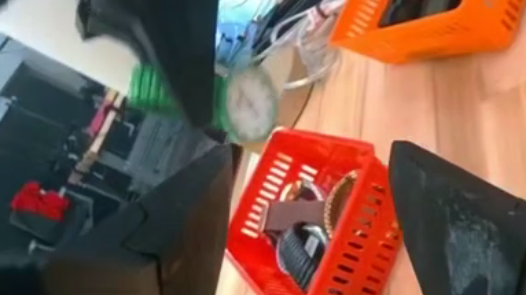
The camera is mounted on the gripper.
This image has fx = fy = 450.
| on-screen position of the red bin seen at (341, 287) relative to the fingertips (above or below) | below |
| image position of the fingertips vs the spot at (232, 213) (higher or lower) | higher |
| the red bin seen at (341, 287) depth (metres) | 0.254 |
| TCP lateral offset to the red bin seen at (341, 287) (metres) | right: 0.027 |
